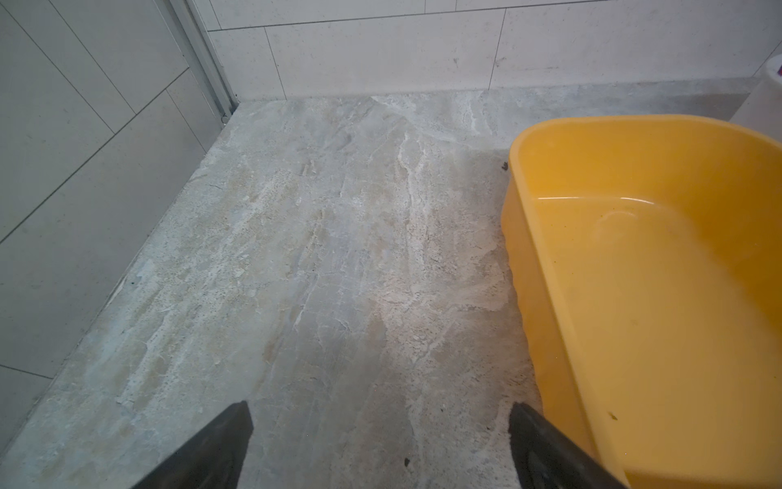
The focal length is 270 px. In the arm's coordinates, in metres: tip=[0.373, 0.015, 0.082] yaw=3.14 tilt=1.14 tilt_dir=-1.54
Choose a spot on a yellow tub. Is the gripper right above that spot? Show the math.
Yellow tub: pixel (642, 211)
Going straight down, the gripper lands at: (386, 446)
Gap right in the image ≈ 0.212 m
Gap up in the image ≈ 0.143 m
Image right, in the arm's axes = (cos(yaw), sin(yaw)) = (cos(3.14), sin(3.14)) = (-1.000, 0.002)
Image up, in the arm's axes = (-sin(yaw), cos(yaw)) = (-0.002, -1.000)
Move = gap right × image right + gap up × image up = 0.212 × (-1.000, 0.002) + 0.143 × (-0.002, -1.000) = (-0.212, -0.143) m
New position = tip + move = (0.373, 0.015) + (-0.212, -0.143) = (0.161, -0.128) m
Length of the move = √((-0.212)² + (-0.143)²) = 0.256 m
Lined up (within 0.02 m)? 0.256 ≥ 0.02, so no
